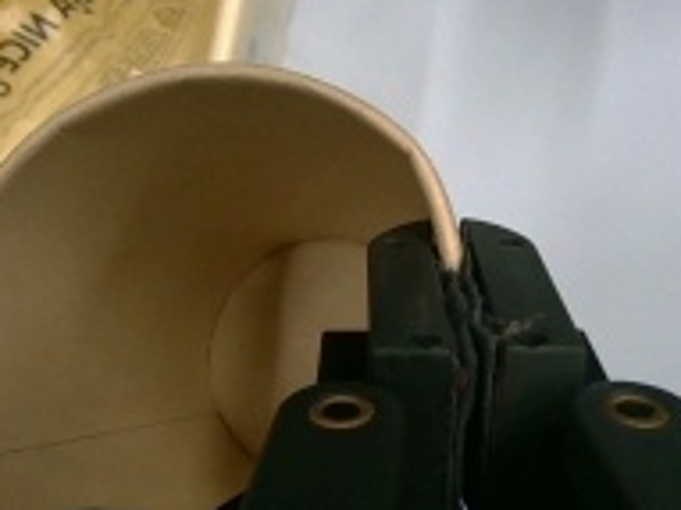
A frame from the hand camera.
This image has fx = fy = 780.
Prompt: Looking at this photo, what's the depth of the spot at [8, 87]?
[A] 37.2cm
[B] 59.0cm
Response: [A]

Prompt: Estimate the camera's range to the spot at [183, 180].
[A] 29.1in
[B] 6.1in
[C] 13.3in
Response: [B]

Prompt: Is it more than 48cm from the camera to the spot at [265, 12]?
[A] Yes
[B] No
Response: [B]

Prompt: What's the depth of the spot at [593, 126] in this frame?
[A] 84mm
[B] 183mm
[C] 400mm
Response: [C]

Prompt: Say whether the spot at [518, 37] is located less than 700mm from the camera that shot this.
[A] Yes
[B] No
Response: [A]

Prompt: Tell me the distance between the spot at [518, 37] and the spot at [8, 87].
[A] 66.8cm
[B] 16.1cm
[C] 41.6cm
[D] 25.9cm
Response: [D]

